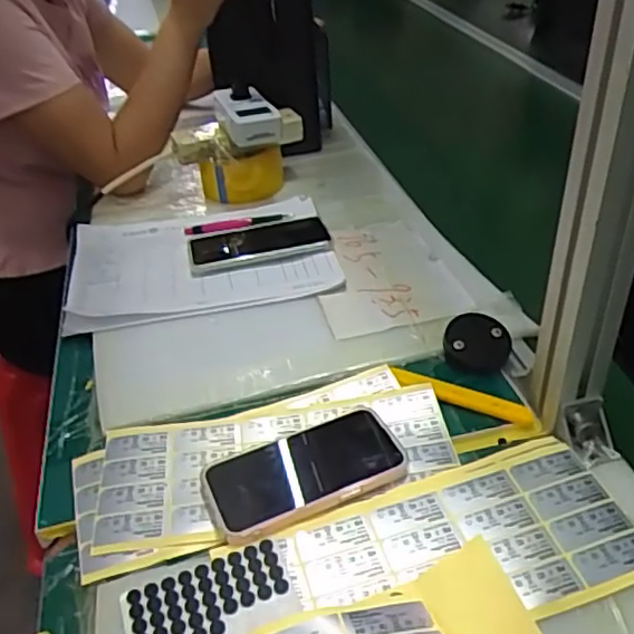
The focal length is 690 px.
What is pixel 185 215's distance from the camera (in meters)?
0.898

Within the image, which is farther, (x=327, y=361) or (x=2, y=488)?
(x=2, y=488)

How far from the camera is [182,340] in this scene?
674 millimetres

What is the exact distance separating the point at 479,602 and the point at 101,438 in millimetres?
330

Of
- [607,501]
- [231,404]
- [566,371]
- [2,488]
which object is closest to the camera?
[607,501]

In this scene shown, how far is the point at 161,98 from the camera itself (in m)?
1.087

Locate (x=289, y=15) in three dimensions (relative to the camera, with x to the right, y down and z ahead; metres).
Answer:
(-0.036, -0.393, 0.893)

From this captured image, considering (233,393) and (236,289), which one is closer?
(233,393)

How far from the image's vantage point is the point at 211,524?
49.9 centimetres

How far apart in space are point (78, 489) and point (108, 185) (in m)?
0.497

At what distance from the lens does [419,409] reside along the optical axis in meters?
0.574

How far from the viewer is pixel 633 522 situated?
1.527 feet

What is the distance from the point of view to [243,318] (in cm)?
69.7

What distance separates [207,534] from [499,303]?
351 mm

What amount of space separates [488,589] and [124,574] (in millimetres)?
244

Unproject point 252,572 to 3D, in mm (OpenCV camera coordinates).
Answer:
(-43, 171, 461)

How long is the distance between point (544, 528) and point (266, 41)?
782mm

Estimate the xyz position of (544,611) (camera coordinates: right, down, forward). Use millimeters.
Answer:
(140, 181, 422)

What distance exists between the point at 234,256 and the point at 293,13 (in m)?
0.347

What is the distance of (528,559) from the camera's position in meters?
0.452

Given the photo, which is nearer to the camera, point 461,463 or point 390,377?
point 461,463

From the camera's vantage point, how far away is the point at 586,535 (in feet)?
1.515

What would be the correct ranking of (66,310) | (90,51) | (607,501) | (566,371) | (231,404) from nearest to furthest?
(607,501) < (566,371) < (231,404) < (66,310) < (90,51)
